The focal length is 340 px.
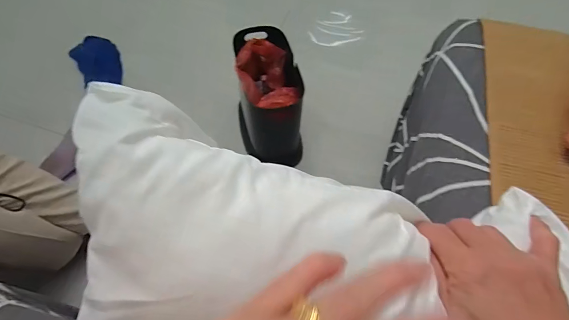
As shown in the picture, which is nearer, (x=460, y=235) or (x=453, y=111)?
(x=460, y=235)

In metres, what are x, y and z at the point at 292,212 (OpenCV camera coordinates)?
(0.004, 0.028, 0.185)

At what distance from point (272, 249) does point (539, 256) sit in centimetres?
21.2

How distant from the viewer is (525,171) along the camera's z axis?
544 millimetres

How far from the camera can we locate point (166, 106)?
0.188 m

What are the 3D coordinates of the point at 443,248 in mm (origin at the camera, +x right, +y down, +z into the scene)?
(120, 67, 260)

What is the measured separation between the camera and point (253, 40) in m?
0.942

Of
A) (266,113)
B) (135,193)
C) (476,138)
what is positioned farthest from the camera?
(266,113)

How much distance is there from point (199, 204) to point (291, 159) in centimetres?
83.1

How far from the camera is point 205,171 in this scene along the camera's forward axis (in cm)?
17.1

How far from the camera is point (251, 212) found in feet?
0.576

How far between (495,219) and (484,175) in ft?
0.892

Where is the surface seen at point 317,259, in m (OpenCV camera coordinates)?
(0.015, 0.045, 0.155)

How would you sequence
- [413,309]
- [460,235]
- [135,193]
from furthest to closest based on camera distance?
[460,235]
[135,193]
[413,309]

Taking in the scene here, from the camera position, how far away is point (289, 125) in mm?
862

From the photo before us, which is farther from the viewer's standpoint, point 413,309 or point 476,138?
point 476,138

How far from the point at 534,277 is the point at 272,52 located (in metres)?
0.850

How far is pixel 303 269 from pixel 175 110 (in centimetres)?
11.2

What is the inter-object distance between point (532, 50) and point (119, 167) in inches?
32.70

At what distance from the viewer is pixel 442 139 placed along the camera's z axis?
0.603m

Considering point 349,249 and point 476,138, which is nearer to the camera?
point 349,249

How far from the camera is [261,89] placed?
1026 millimetres

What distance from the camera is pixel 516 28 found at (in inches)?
28.32
